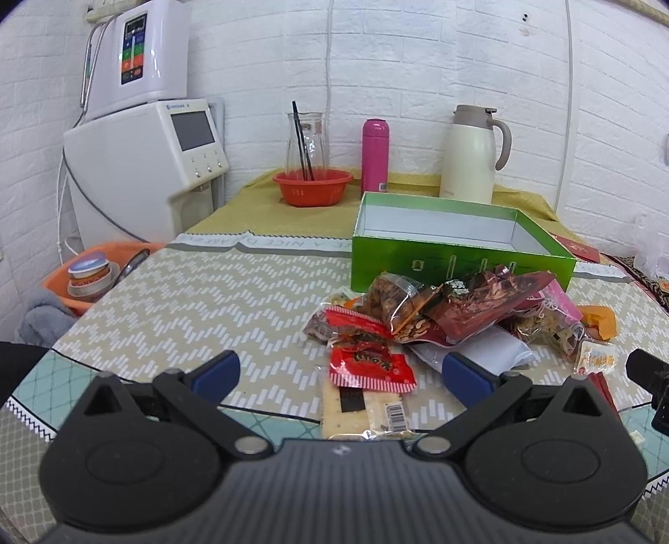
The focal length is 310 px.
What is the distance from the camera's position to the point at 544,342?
0.280 meters

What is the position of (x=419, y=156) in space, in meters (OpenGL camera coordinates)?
(0.191, 0.313, -0.746)

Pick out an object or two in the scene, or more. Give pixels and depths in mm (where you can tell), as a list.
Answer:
- matt cream jug (471, 159): 626 mm
- clear glass carafe (305, 142)
- shiny green cardboard box (456, 255): 323 mm
- table (188, 301): 332 mm
- red packet (370, 363): 230 mm

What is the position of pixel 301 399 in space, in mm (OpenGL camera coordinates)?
(-33, -92, -225)

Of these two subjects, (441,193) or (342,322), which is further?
(441,193)

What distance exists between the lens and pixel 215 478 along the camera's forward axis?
4.6 cm

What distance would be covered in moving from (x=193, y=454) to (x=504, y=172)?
0.884 metres

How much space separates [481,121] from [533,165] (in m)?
0.252

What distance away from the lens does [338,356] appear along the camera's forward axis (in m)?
0.227

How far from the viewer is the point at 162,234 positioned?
65.5cm

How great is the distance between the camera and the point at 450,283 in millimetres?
309

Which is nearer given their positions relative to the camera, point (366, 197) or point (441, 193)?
point (366, 197)

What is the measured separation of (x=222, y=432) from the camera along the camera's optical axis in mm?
61

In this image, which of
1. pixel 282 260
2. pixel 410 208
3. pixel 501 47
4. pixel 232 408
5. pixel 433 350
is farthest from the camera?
pixel 501 47

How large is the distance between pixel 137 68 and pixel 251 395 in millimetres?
750

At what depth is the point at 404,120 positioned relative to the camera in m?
0.707

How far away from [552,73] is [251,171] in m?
0.903

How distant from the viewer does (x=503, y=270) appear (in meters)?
0.272
